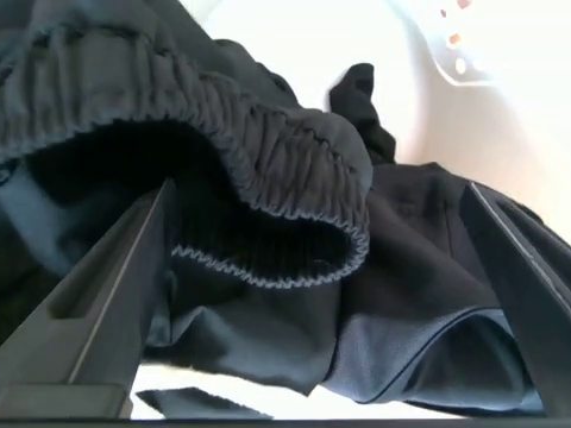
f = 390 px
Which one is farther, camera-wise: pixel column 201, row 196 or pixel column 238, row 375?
pixel column 238, row 375
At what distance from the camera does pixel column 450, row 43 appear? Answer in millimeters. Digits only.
447
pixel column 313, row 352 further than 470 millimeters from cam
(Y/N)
N
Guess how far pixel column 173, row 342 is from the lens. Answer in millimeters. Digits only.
185
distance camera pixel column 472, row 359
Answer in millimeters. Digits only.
201
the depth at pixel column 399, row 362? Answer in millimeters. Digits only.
181
